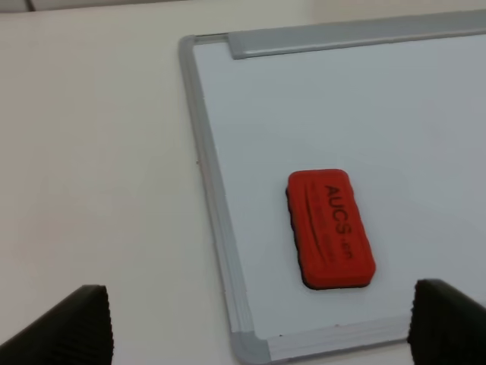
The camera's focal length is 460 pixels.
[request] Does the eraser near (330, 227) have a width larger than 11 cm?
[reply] no
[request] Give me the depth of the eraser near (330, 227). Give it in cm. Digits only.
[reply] 39.3
